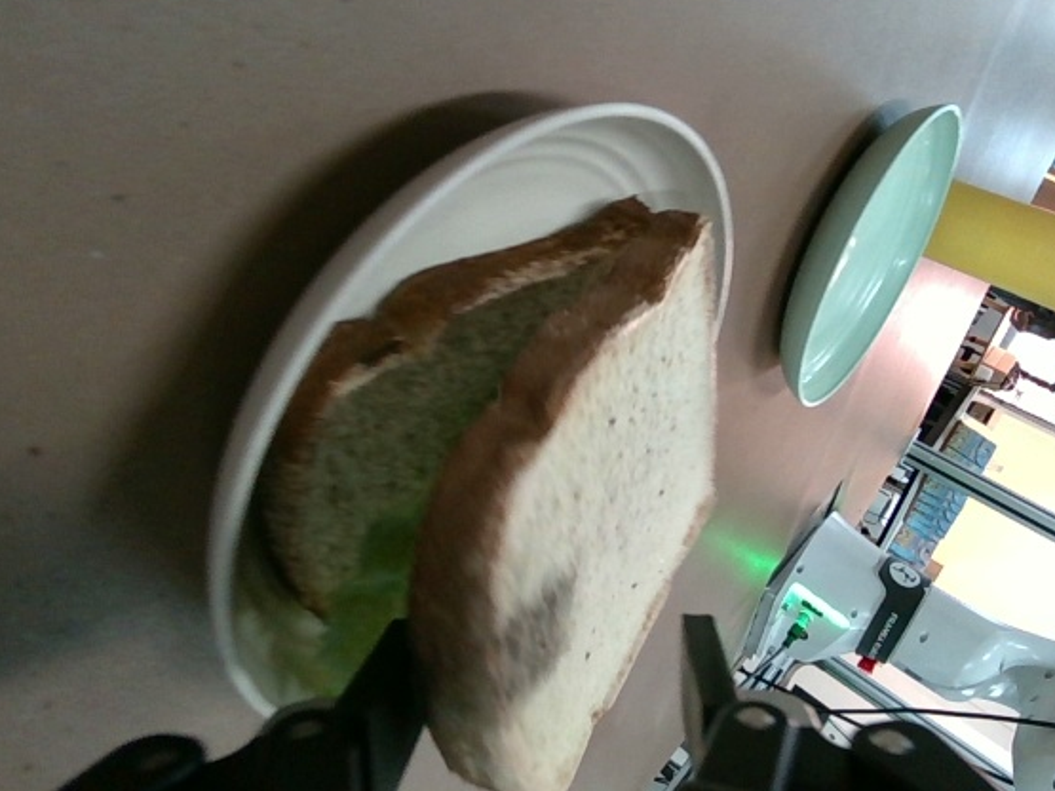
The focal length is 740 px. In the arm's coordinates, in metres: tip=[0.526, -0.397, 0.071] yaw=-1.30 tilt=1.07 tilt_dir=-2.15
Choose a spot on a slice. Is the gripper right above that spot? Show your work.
Slice: pixel (573, 495)
Going straight down, the gripper lands at: (553, 651)
Error right in the image: about 0.019 m
Error up in the image: about 0.031 m
Image right, in the arm's axes = (cos(yaw), sin(yaw)) = (cos(-1.30), sin(-1.30)) = (0.267, -0.964)
Image up, in the arm's axes = (-sin(yaw), cos(yaw)) = (0.964, 0.267)
Move = error right * image right + error up * image up = 0.019 * (0.267, -0.964) + 0.031 * (0.964, 0.267) = (0.035, -0.010) m
Target = tip + move = (0.526, -0.397) + (0.035, -0.010) = (0.561, -0.407) m
Length of the move = sqrt(0.035^2 + (-0.010)^2) = 0.036 m
Lined up (within 0.02 m)? 0.036 >= 0.02, so no
